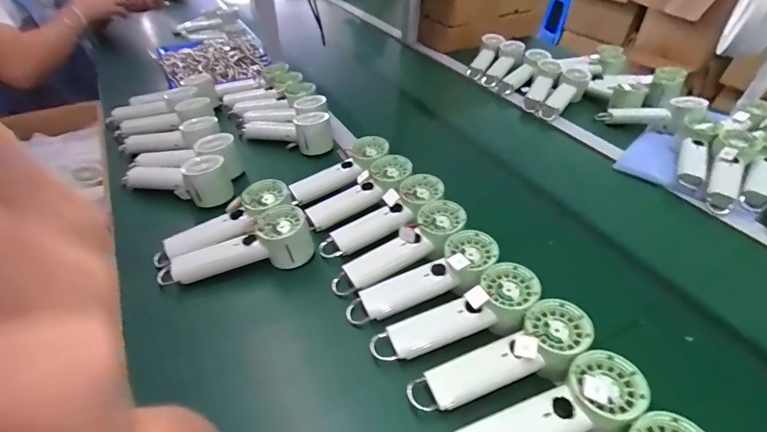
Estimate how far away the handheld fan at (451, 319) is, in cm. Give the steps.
Opposite edges: (378, 360), (532, 271)
Actual span ≈ 20.3 cm
Span in the image = √((532 − 378)² + (360 − 271)²) = 178 px
Focal length ≈ 400 px
Distance from the camera = focal length × actual span / span in the image = 400 × 20.3 / 178 = 45.6 cm
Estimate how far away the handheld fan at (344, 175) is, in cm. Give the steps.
Opposite edges: (293, 203), (386, 140)
Actual span ≈ 18.8 cm
Span in the image = √((386 − 293)² + (203 − 140)²) = 112 px
Distance from the camera = focal length × actual span / span in the image = 400 × 18.8 / 112 = 67.1 cm
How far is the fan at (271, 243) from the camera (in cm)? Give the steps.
Opposite edges: (156, 277), (311, 232)
Actual span ≈ 21.4 cm
Span in the image = √((311 − 156)² + (277 − 232)²) = 161 px
Distance from the camera = focal length × actual span / span in the image = 400 × 21.4 / 161 = 53.2 cm
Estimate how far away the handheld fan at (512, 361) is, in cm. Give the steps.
Opposite edges: (422, 411), (584, 312)
Actual span ≈ 19.6 cm
Span in the image = √((584 − 422)² + (411 − 312)²) = 190 px
Distance from the camera = focal length × actual span / span in the image = 400 × 19.6 / 190 = 41.3 cm
